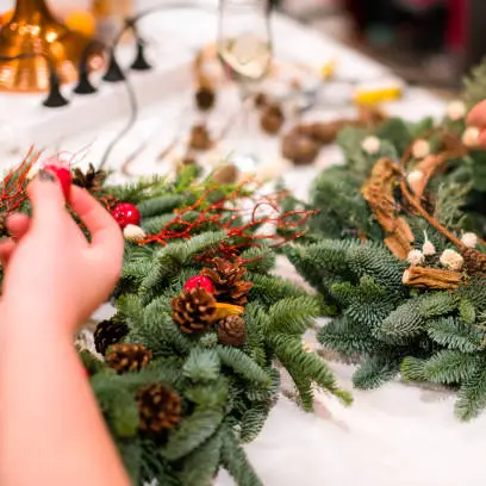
What's the camera's distance to the pine cone near (229, 281)? -> 79.6 cm
So how far is the pine cone near (229, 281) from the spot at (405, 232)? -> 15.0 cm
Give me the depth of the spot at (367, 356). -> 83.2 cm
Need depth of the spot at (425, 411) from the camera. -> 80.7 cm
